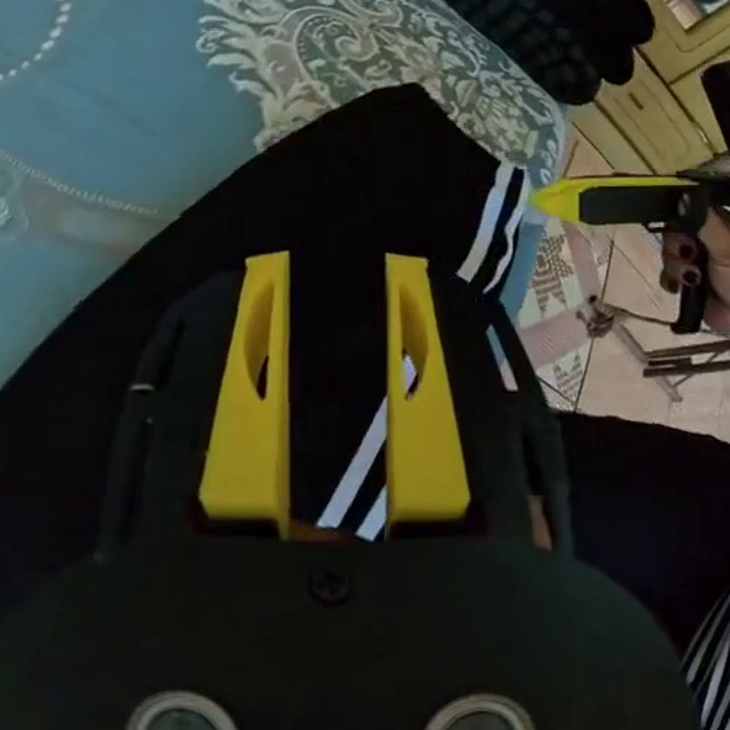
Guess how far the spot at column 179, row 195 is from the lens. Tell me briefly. Around 31 centimetres.
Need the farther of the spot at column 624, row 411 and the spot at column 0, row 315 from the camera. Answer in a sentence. The more distant is the spot at column 624, row 411.
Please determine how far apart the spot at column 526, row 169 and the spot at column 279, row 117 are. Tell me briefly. Around 32 centimetres.
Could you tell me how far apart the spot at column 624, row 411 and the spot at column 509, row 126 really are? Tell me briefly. approx 168 centimetres
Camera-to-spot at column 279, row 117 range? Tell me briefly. 34 centimetres from the camera.
